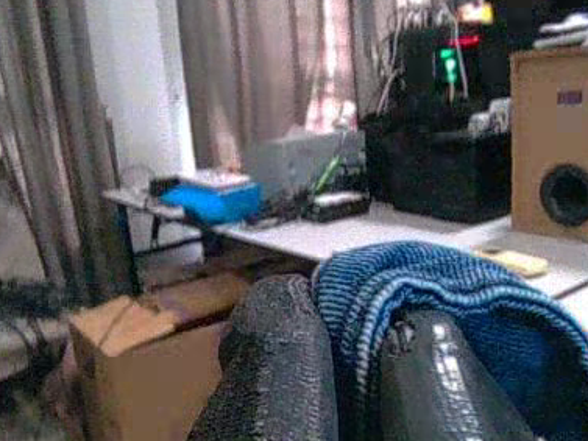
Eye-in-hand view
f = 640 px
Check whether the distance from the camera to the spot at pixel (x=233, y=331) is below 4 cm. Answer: no
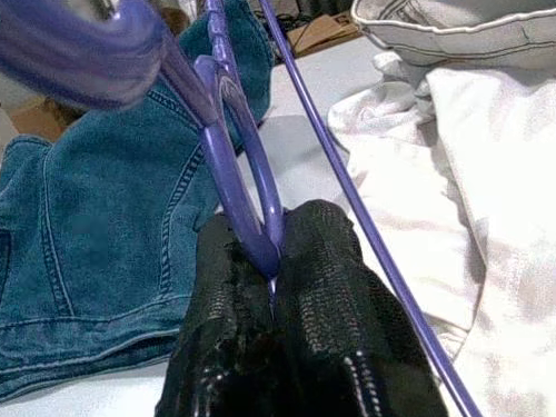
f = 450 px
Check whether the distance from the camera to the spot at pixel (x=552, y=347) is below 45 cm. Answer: yes
